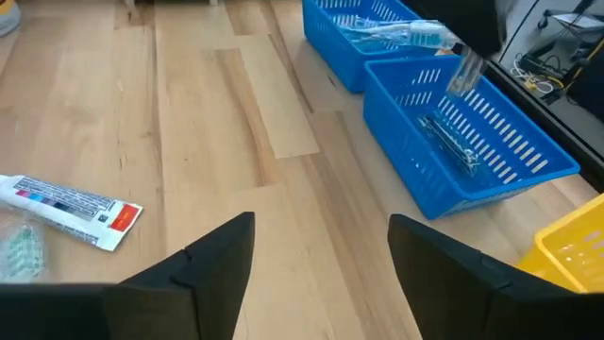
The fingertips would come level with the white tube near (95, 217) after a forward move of 8.7 centimetres.
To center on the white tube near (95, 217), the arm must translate left.
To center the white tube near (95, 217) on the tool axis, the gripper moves 14.8 centimetres to the left and 4.6 centimetres down.
